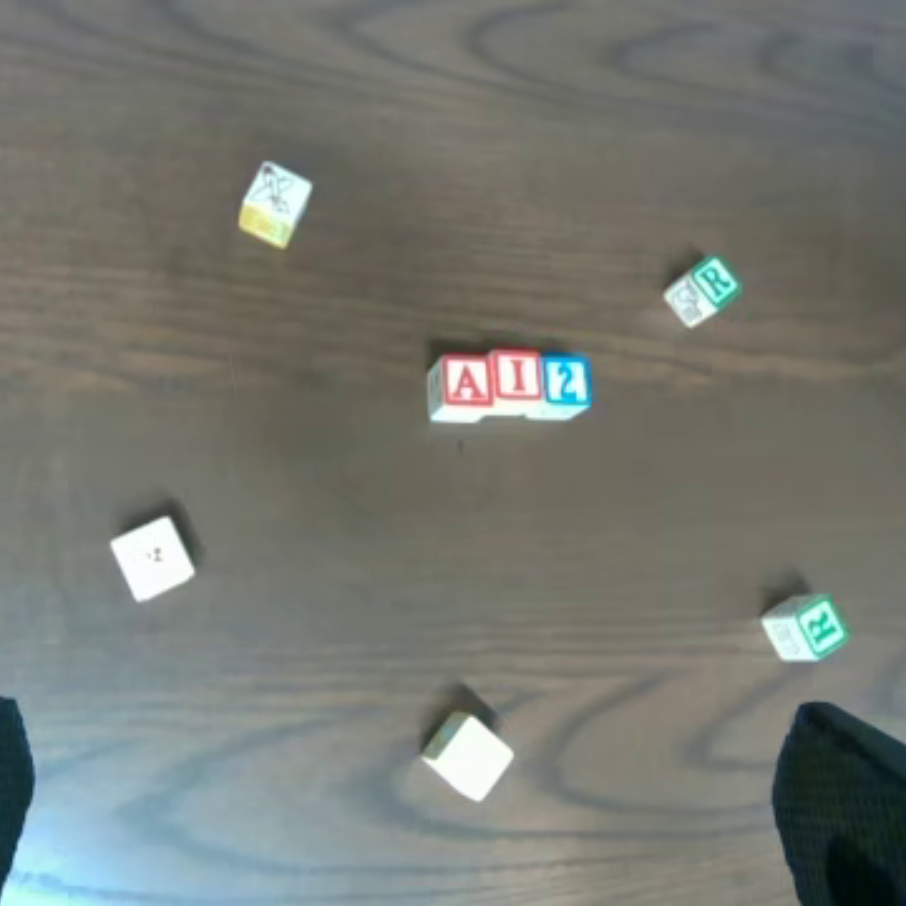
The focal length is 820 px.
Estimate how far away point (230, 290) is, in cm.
46.7
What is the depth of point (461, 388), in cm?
45.6
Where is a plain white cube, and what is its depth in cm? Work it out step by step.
Position in the image: (152, 554)
Edges: (138, 530), (168, 589)
Apparent size = √((168 - 138)² + (589 - 530)²) = 66 px
Real size ≈ 3.2 cm
Depth = focal length · real size / apparent size = 820 · 3.2 / 66 = 39.8 cm
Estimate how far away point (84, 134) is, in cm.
46.7
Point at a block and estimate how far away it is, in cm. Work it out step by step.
Position in the image: (466, 753)
Edges: (439, 730), (497, 780)
Apparent size = √((497 - 439)² + (780 - 730)²) = 77 px
Real size ≈ 3.7 cm
Depth = focal length · real size / apparent size = 820 · 3.7 / 77 = 39.4 cm
